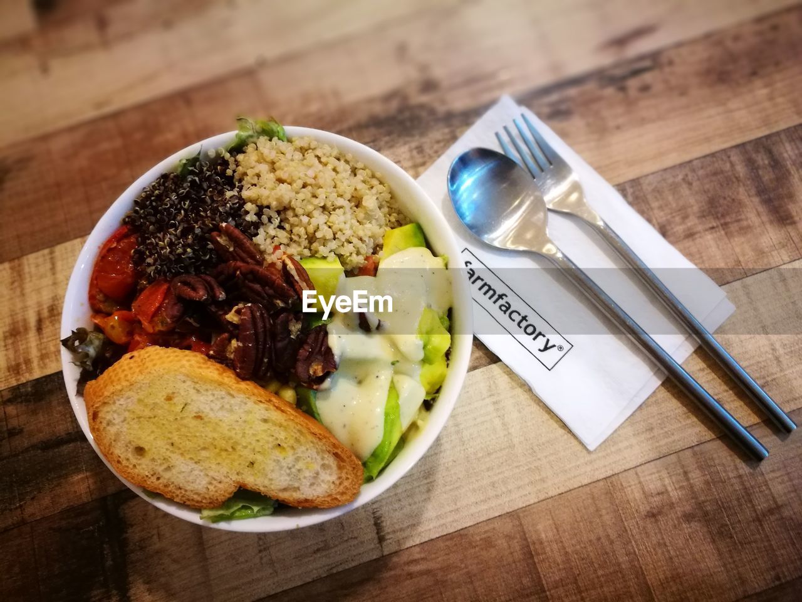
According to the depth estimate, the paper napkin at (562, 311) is 0.402 m from the camera.
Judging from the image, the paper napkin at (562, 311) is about 0.160 m long.
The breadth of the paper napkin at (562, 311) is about 0.101 m.
